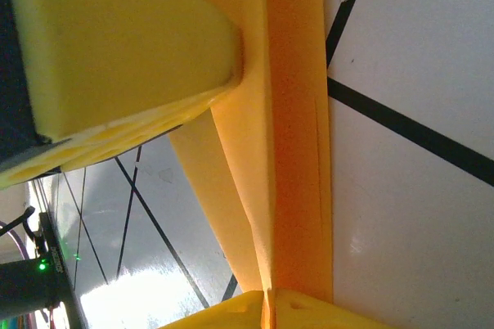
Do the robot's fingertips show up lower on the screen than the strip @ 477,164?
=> Yes.
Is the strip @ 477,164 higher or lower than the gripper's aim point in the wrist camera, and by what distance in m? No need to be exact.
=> Up by 0.05 m.
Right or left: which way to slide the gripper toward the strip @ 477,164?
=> Right.
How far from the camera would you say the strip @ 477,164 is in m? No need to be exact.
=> 0.06 m.
